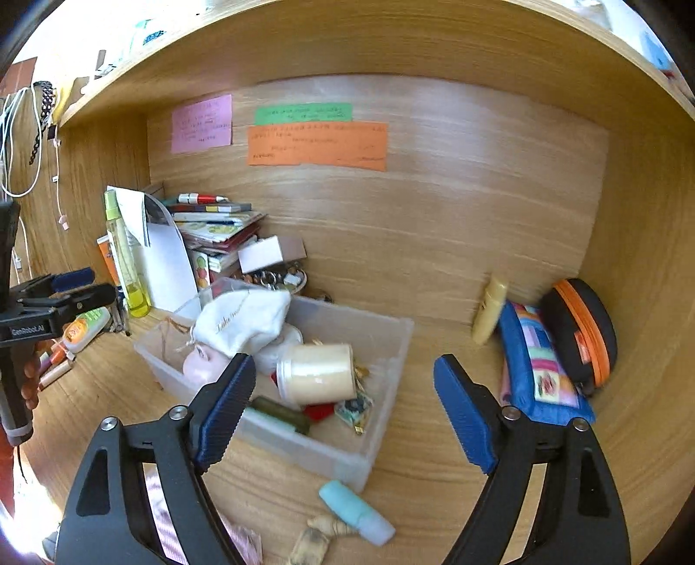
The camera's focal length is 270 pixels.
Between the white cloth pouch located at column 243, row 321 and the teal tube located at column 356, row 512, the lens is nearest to the teal tube.
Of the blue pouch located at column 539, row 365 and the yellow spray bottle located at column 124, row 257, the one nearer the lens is the blue pouch.
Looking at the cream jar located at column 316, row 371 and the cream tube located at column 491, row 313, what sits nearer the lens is the cream jar.
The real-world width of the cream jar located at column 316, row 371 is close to 2.7 inches.
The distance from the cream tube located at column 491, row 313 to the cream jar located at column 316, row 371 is 9.2 inches.
